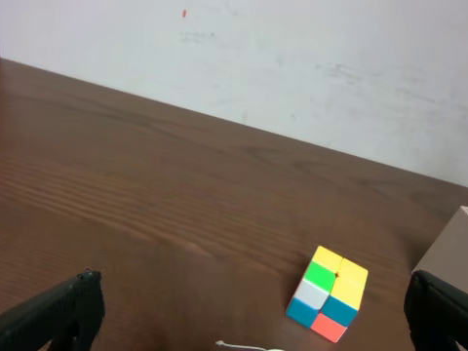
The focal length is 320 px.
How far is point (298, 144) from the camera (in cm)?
60.8
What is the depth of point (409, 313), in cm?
9.3
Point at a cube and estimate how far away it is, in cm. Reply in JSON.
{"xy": [324, 305], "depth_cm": 26.0}
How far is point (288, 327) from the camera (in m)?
0.276
